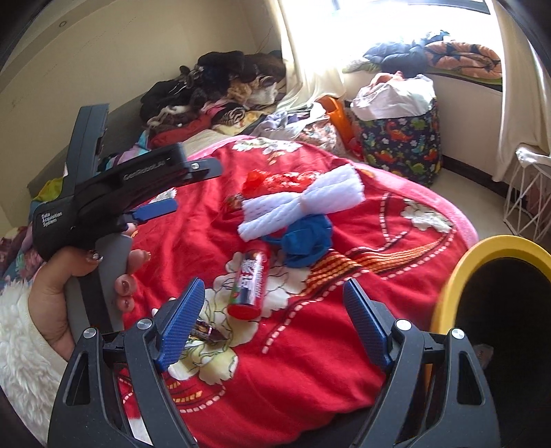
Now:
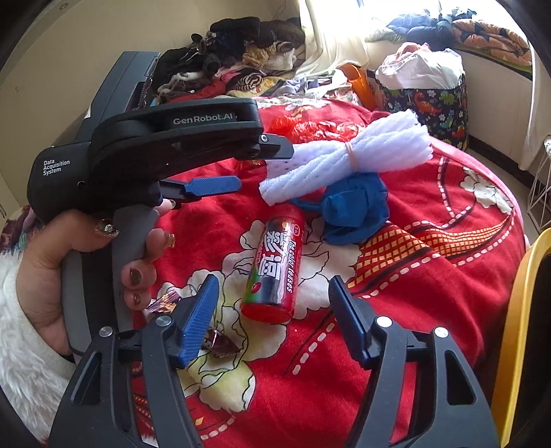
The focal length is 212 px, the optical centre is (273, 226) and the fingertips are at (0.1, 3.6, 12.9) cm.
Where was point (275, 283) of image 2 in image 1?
[248, 292]
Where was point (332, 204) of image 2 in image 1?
[288, 240]
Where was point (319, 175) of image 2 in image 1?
[280, 219]
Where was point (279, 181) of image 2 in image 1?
[252, 224]
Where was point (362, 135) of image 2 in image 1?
[312, 187]
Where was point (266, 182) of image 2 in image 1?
[243, 225]
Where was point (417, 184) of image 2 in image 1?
[362, 217]
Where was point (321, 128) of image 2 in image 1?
[285, 179]
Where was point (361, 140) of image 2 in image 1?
[310, 191]
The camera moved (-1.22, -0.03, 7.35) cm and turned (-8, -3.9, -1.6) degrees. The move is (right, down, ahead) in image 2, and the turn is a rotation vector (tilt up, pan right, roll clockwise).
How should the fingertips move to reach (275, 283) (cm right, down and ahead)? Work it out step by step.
Same point in image 1: (248, 292)
Lens distortion: too large to triangulate
Depth by eye ≈ 12.1 cm
Right of the camera = (x − centre x) × depth ÷ focal length = (275 − 273) × 12.1 ÷ 212 = 0.1 cm
Down from the camera = (y − centre y) × depth ÷ focal length = (283 − 226) × 12.1 ÷ 212 = 3.3 cm
Offset = (right, down, depth) − fingertips = (0.1, 3.3, 12.1) − (0.1, 3.6, 12.9) = (0.0, -0.3, -0.8) cm
Between the fingers? yes
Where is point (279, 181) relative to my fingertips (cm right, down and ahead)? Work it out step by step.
Same point in image 1: (252, 224)
Lens distortion: small
With the camera's turn undone = (252, 224) rotated by (8, 3.9, 1.6) degrees = (267, 194)
Parallax in y = 194 − 181 = 13 px
Pixels from centre = 194 − 226 = -32 px
Depth = (focal length × move down − pixels from centre × move ahead) ÷ parallax = (212 × (-0.03) − (-32) × 7.35) ÷ 13 = (-6.36 − (-235.2)) ÷ 13 = 228.84 ÷ 13 = 17.6 cm
Right of the camera = (x − centre x) × depth ÷ focal length = (279 − 273) × 17.6 ÷ 212 = 0.5 cm
Down from the camera = (y − centre y) × depth ÷ focal length = (181 − 226) × 17.6 ÷ 212 = -3.7 cm
Offset = (right, down, depth) − fingertips = (0.5, -3.7, 17.6) − (0.1, 3.6, 12.9) = (0.4, -7.3, 4.7) cm
Between the fingers? no
